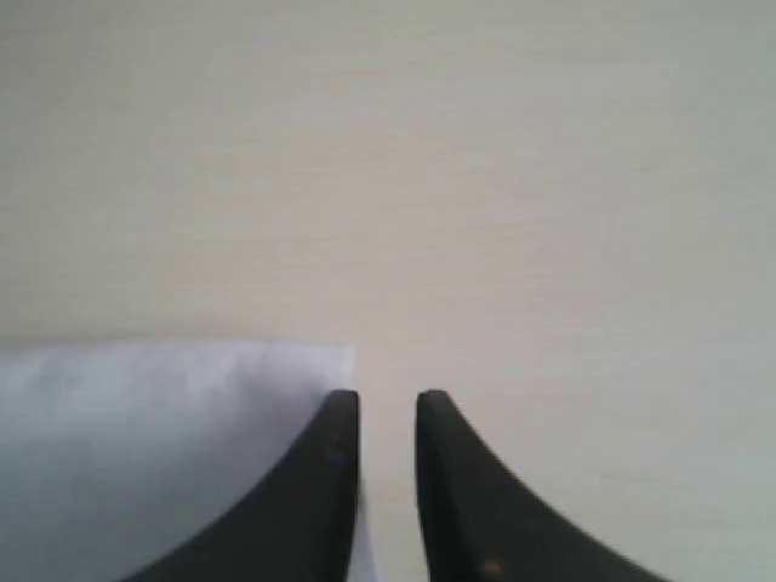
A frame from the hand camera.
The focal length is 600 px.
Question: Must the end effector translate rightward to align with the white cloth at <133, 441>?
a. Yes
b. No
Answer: b

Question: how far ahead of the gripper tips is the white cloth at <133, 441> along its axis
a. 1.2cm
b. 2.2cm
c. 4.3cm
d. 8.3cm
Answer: c

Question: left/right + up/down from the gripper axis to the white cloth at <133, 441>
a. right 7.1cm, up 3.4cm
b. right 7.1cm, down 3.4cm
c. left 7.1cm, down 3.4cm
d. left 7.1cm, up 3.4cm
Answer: c

